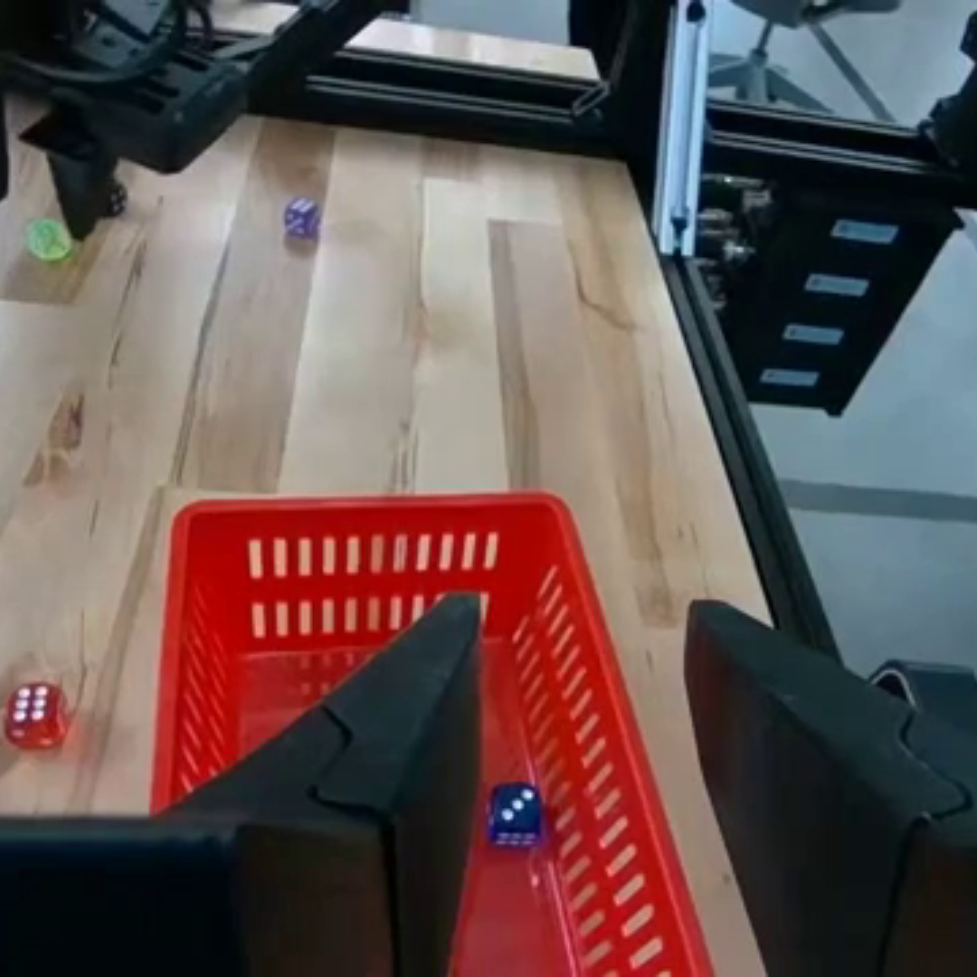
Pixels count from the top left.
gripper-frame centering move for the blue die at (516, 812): 0.6 cm left and 11.1 cm down
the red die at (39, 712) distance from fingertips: 19.8 cm
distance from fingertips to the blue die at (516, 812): 15.1 cm
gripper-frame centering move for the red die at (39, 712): 14.0 cm left and 8.5 cm down
